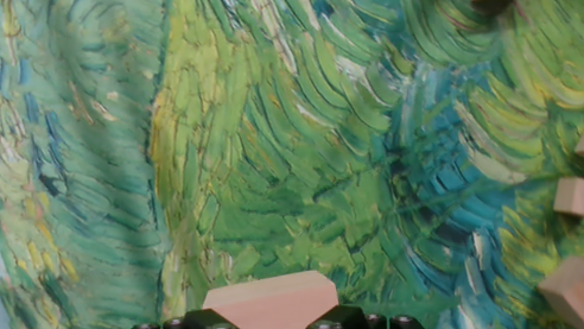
[request] How far does the camera sit from the spot at pixel <408, 90>?
A: 192 millimetres B: 68 millimetres C: 324 millimetres D: 114 millimetres
[reply] C
[request] depth from camera for the spot at pixel <500, 59>
A: 490 millimetres B: 326 millimetres C: 736 millimetres D: 217 millimetres
[reply] B
[request] Depth of the spot at pixel <315, 200> from the viewer?
A: 180 millimetres B: 318 millimetres
[reply] B
[request] distance camera the spot at pixel <116, 181>
A: 311 millimetres B: 151 millimetres
[reply] A
[request] Where along the depth axis is the spot at pixel <338, 151>, counting from the camera?
A: 475 millimetres B: 1048 millimetres C: 705 millimetres D: 319 millimetres
[reply] D
[request] Can you tell how far the spot at pixel <219, 81> is from the camera?
A: 146 millimetres B: 318 millimetres
[reply] B
[request] Say whether the spot at pixel <126, 68> is located less than 600 millimetres from the camera that shot this.
A: No B: Yes
[reply] B
